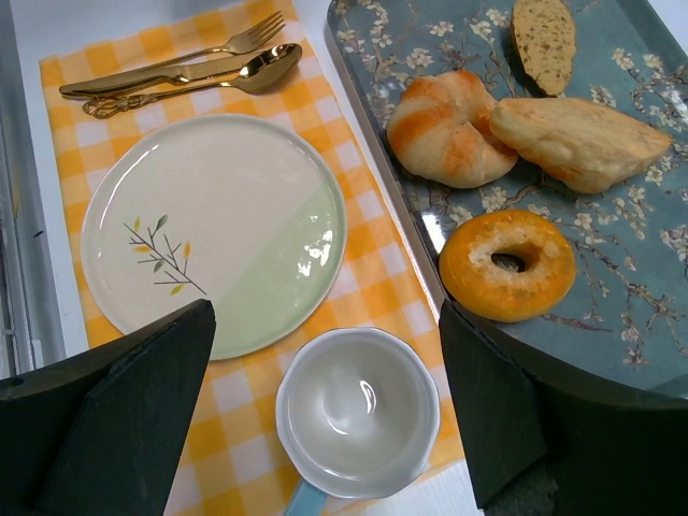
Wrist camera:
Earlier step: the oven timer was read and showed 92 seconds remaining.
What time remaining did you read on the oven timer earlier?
The oven timer showed 92 seconds remaining.
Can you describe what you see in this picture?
I see a table setting with a plate, a cup and gold-coloured cutlery on a yellow checked cloth, next to a floral tray of bread, with my two dark gripper jaws in the foreground.
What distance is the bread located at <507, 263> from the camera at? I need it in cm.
34.1
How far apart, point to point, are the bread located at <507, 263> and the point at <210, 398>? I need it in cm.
25.3
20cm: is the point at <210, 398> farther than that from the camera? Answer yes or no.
Yes
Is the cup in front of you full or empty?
The cup looks empty.
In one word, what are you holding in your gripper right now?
Nothing
